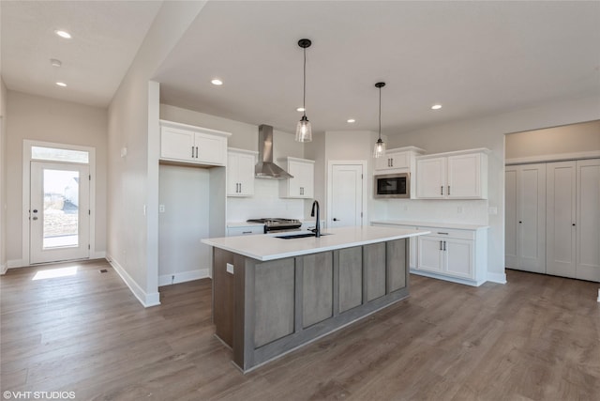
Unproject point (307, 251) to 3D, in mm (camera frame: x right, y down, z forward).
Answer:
(53, 382, 2074)

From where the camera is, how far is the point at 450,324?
2.87m

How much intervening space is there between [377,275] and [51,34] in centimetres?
470

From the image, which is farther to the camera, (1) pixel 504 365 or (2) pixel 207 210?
(2) pixel 207 210

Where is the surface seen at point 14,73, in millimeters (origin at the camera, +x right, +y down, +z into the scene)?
(-4287, -1901, 4129)

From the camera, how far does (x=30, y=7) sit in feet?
9.05

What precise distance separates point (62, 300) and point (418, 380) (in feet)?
13.2

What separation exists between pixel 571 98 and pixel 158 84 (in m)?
5.44

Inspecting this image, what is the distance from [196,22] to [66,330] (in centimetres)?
307

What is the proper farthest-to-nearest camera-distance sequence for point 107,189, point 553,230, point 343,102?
1. point 107,189
2. point 553,230
3. point 343,102

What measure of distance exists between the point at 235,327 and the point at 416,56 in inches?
117

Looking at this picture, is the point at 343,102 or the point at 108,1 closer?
the point at 108,1

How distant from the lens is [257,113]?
4.50m

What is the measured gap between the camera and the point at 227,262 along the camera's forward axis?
234cm

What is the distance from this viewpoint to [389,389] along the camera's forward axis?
188 centimetres

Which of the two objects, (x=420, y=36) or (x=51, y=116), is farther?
(x=51, y=116)

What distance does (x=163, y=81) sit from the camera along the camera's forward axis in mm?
3318

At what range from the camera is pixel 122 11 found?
2.88 meters

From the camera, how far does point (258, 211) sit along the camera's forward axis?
5.22 m

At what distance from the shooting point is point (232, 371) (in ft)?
6.72

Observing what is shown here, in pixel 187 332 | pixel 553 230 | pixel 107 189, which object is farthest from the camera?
pixel 107 189

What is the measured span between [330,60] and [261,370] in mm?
2855

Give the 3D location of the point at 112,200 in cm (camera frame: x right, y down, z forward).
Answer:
(-357, 0, 522)
